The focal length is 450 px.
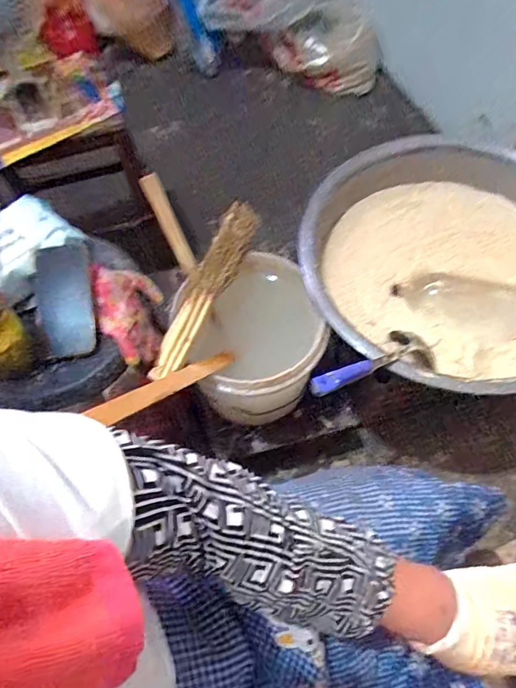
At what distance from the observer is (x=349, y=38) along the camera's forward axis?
1.469m

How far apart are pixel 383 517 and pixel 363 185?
67.5 cm

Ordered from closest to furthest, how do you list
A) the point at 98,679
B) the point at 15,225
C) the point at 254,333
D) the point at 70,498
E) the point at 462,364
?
the point at 98,679 → the point at 70,498 → the point at 15,225 → the point at 462,364 → the point at 254,333

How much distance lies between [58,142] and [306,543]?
3.139 feet

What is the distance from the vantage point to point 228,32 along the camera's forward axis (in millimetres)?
1624

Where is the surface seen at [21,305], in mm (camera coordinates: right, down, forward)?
(-345, -54, 657)

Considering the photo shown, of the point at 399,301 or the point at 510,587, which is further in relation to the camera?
the point at 399,301

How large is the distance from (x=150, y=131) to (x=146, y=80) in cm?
19.2

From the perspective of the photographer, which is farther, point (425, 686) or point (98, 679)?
point (425, 686)

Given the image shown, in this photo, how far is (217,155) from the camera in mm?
1868

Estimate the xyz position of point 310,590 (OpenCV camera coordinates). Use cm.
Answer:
(4.0, 18.6, 32.1)

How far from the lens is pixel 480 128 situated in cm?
128.5

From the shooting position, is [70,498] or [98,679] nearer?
[98,679]

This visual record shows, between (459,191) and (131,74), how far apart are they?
1179 mm

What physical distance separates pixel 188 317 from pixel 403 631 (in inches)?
19.38

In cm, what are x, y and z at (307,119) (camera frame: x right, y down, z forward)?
(17.9, -79.4, 165.3)

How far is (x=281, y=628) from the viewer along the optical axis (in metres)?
0.397

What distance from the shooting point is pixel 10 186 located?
1.105 m

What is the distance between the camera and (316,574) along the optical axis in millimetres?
318

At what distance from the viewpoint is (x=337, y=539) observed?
32.8 centimetres

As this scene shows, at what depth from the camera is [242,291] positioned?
815 millimetres

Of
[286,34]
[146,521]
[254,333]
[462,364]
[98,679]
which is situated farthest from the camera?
[286,34]

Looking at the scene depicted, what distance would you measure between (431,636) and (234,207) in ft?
2.168
